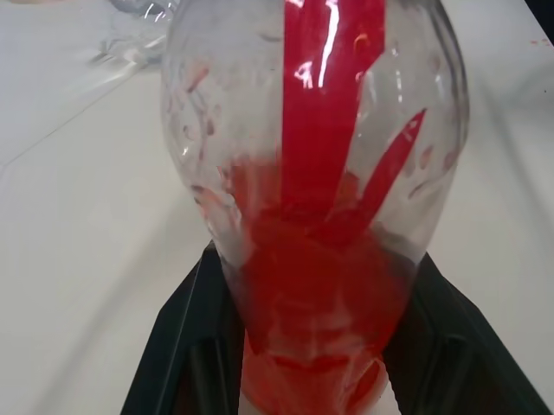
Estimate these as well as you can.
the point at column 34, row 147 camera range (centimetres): 25
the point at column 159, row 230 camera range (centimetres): 19
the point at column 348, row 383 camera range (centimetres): 7
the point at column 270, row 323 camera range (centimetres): 6
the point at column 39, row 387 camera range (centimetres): 13
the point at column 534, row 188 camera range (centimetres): 20
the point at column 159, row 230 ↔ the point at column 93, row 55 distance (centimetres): 26
